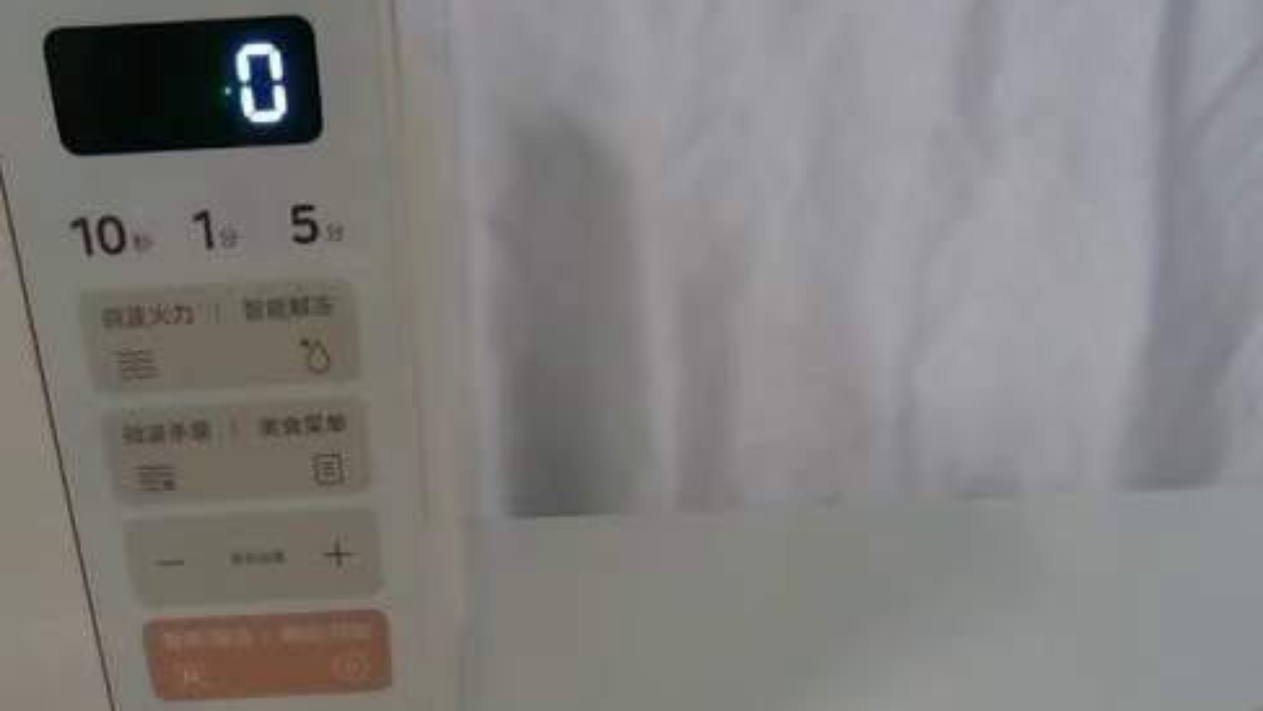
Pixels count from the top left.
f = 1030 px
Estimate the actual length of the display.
Around 5.2 centimeters
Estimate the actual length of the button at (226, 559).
Around 5.8 centimeters
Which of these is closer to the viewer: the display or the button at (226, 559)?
The display
